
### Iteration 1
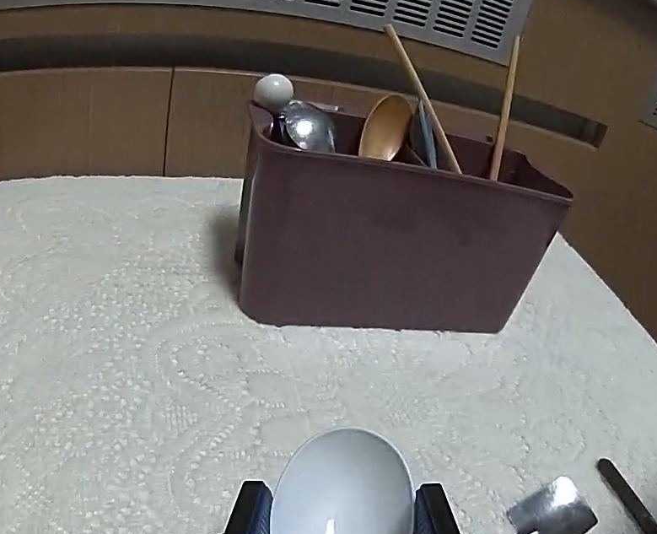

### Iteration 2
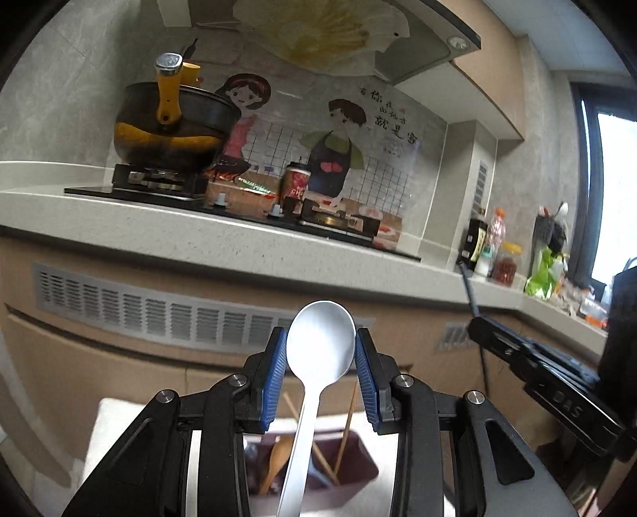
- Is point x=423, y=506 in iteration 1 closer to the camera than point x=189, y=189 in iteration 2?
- yes
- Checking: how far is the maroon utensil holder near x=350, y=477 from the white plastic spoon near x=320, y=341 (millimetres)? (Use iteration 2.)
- 262 millimetres
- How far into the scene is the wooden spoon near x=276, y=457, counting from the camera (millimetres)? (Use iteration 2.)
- 219 millimetres
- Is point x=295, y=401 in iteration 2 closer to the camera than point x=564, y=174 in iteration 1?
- yes
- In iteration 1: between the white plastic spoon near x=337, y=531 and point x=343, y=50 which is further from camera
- point x=343, y=50
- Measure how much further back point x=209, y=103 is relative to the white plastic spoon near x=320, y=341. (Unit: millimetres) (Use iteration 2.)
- 220 millimetres
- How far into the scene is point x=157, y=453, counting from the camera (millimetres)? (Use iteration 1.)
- 203 millimetres
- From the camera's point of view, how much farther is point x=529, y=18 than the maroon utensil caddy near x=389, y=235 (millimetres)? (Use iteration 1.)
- 147 millimetres
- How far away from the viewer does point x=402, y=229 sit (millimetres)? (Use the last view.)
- 1038 millimetres
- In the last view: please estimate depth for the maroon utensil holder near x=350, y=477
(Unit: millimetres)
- 235 millimetres
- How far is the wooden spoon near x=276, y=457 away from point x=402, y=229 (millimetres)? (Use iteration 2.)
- 999 millimetres
